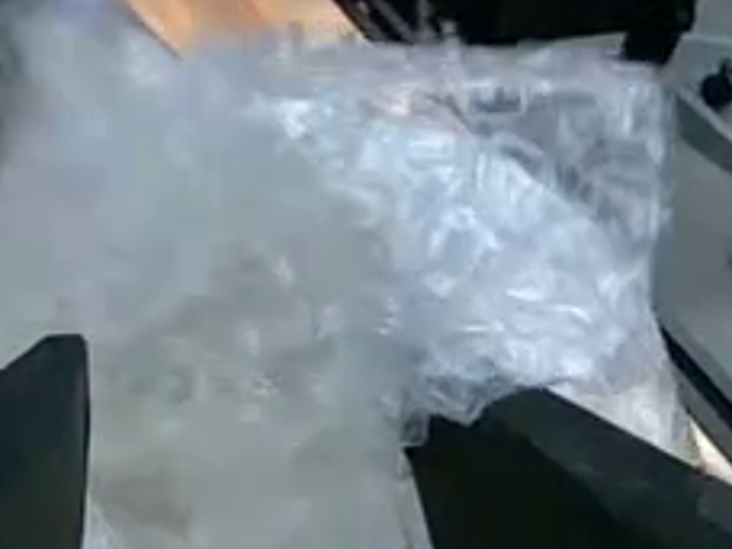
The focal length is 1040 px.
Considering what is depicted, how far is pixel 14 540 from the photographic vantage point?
0.238 ft

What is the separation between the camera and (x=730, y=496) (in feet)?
0.254

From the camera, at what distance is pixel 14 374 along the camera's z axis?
3.63 inches

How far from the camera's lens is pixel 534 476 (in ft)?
0.275

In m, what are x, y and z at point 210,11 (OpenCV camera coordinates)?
(-0.056, -0.094, 0.364)

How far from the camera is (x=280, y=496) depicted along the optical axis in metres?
0.110

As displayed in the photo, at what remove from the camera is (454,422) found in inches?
3.86

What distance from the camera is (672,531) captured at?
2.82 inches

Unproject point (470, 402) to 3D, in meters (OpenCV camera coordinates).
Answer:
(0.009, 0.011, 0.096)

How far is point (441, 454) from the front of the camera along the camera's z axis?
0.101 metres

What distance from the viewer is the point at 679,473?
8.0 cm
